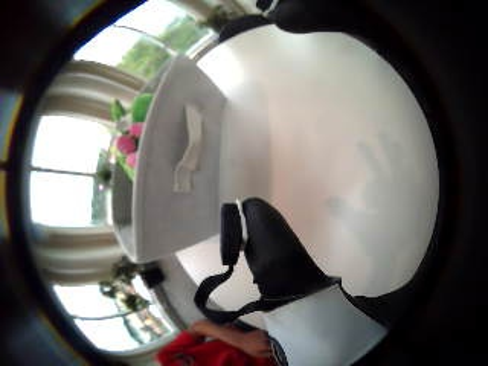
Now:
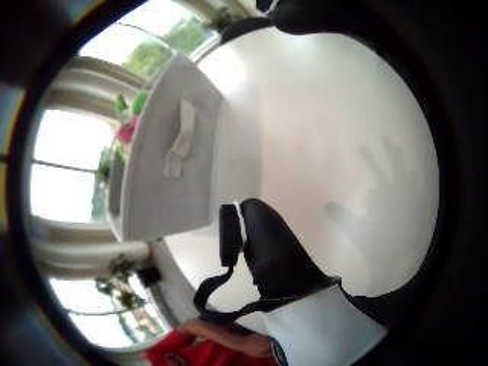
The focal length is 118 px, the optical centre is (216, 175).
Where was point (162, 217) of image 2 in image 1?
[175, 232]
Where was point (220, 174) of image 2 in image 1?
[229, 181]
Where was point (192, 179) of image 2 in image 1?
[202, 189]
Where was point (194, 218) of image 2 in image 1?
[205, 228]
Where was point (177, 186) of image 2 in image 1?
[188, 199]
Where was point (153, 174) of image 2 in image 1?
[163, 190]
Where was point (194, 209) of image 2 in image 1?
[205, 219]
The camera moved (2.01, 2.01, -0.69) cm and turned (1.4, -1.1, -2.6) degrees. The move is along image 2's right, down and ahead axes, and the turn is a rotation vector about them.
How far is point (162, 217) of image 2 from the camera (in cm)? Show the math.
Same point in image 1: (175, 232)
Lens distortion: too large to triangulate
Depth by eye ≈ 15.2 cm
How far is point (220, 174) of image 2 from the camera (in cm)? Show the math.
Same point in image 1: (229, 181)
Lens distortion: small
Corrected for the turn = (229, 181) rotated by (-1.4, 1.1, 2.6) degrees = (231, 185)
Disparity in x = 231 - 220 = 11 px
Pixels from centre = 231 - 216 = 15 px
Depth = (focal length × move right - pixels from centre × move ahead) / disparity = (118 × 2.01 - 15 × (-0.69)) / 11 = (237.18 - (-10.35)) / 11 = 247.53 / 11 = 22.5 cm
